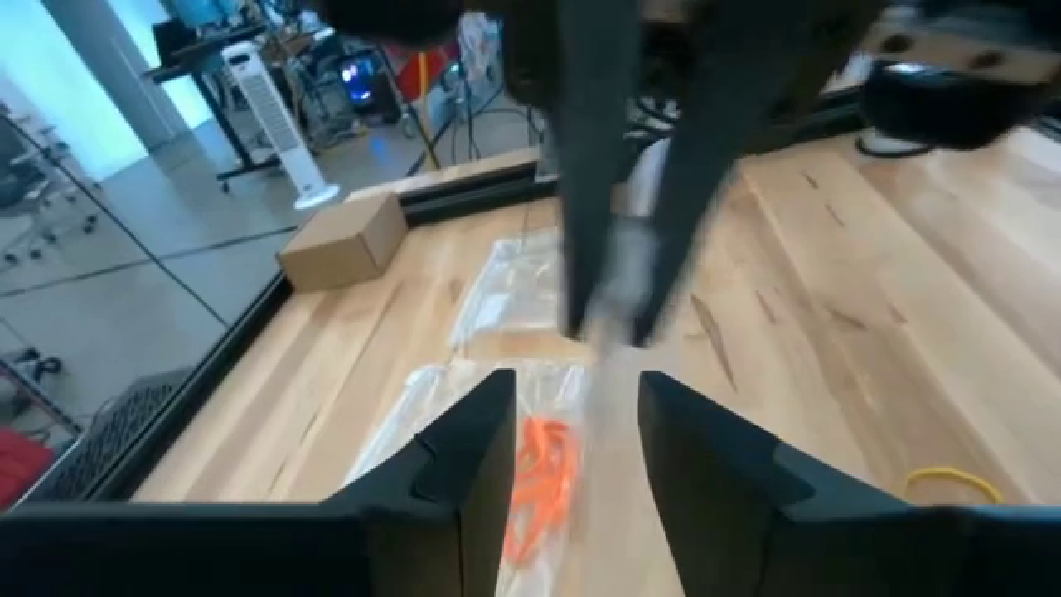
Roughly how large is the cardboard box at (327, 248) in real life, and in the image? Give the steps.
Physical size ≈ 14.1 cm
Edge pixels: (280, 260), (407, 228)
Apparent size = √((407 − 280)² + (260 − 228)²) = 131 px
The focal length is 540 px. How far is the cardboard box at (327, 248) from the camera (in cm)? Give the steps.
Depth = focal length × physical size / apparent size = 540 × 14.1 / 131 = 58.1 cm
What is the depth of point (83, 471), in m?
0.688
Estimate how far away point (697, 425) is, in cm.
7.9
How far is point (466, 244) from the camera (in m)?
0.572
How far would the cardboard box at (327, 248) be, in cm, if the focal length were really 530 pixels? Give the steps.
Depth = focal length × physical size / apparent size = 530 × 14.1 / 131 = 57.0 cm
